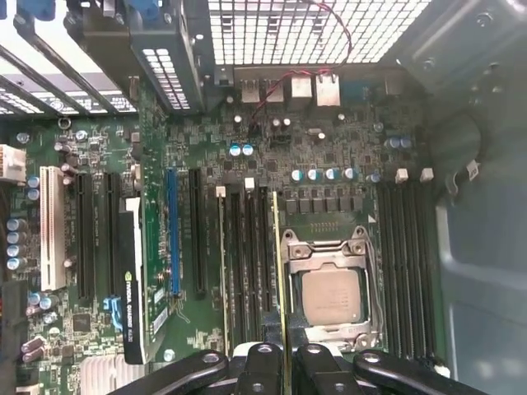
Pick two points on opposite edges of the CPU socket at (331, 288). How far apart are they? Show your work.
Physical size ~ 6.8 cm
Opposite edges: (288, 294), (375, 283)
Size in the image = sqrt((375 - 288)**2 + (294 - 283)**2) = 88 px
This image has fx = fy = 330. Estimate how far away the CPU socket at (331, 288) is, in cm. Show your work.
Depth = focal length * physical size / size in the image = 330 * 6.8 / 88 = 25.5 cm
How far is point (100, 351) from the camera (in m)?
0.23
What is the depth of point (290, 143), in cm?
25.3
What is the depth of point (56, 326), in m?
0.23
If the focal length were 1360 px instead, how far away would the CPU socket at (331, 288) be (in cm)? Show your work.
Depth = focal length * physical size / size in the image = 1360 * 6.8 / 88 = 105.1 cm
